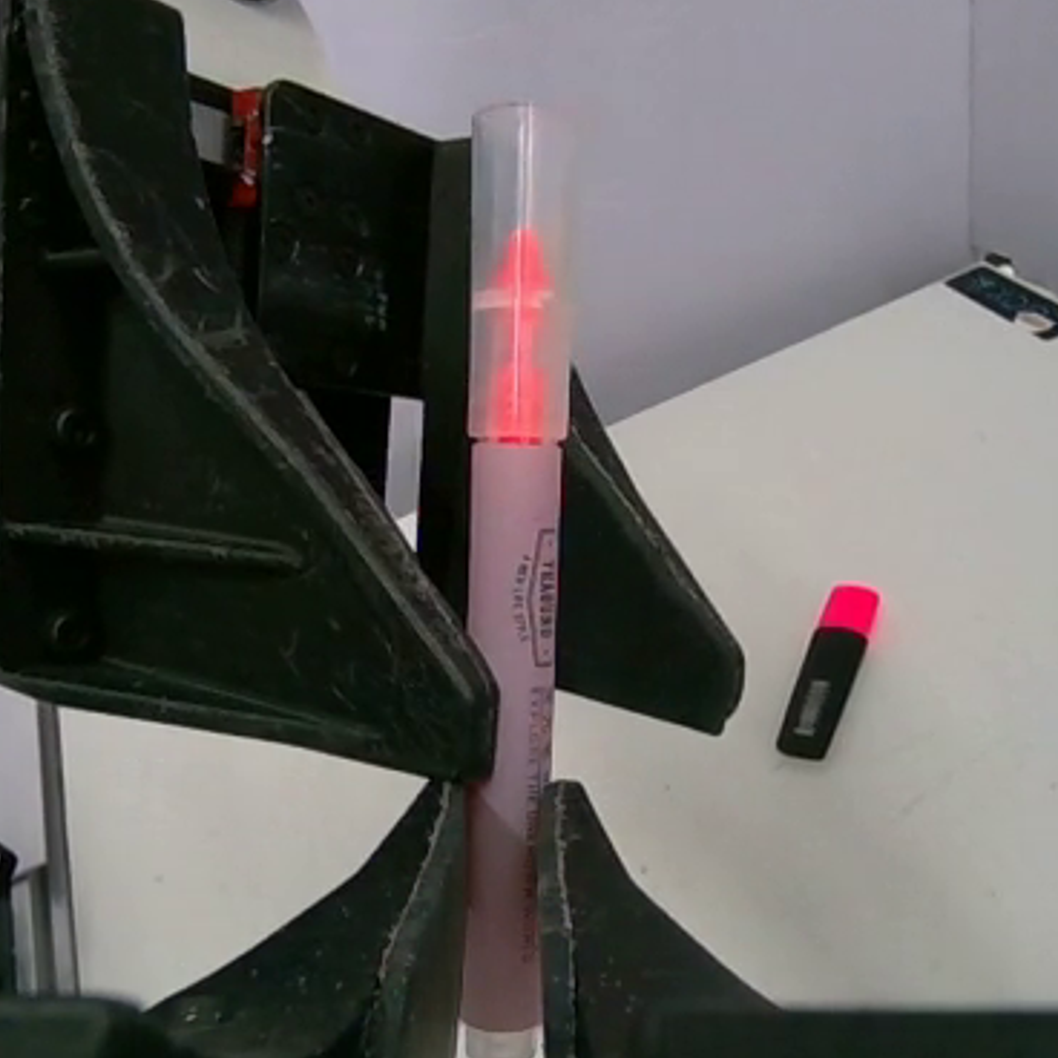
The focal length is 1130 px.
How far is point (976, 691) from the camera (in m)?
0.532
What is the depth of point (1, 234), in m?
0.151
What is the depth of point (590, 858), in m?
0.113
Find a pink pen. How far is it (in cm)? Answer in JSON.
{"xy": [518, 148], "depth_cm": 12.8}
